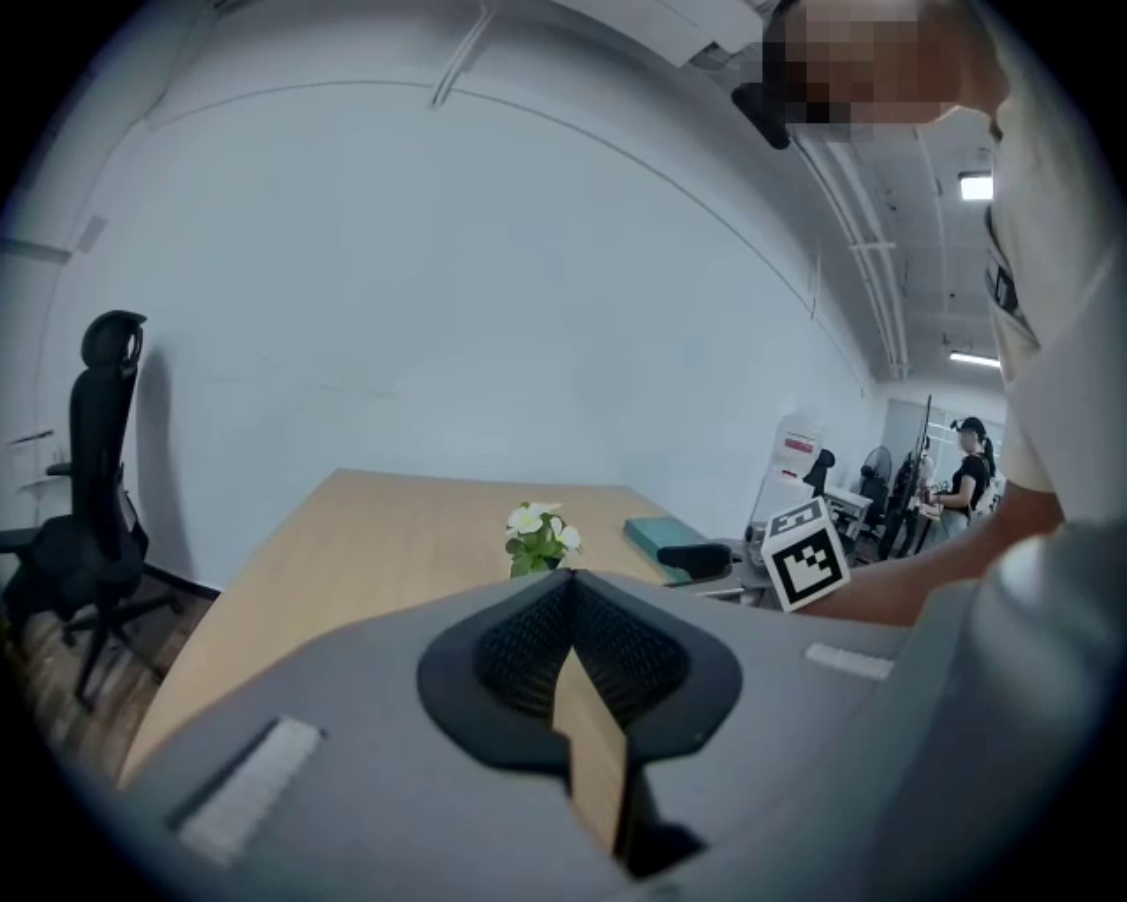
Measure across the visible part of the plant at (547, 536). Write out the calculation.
Actual span ≈ 9.7 cm
Endpoints: (506, 542), (576, 532)
Span in the image = sqrt((576 - 506)^2 + (542 - 532)^2) = 71 px
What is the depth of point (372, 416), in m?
0.67
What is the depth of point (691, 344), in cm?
105.1
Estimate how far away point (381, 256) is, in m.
0.56
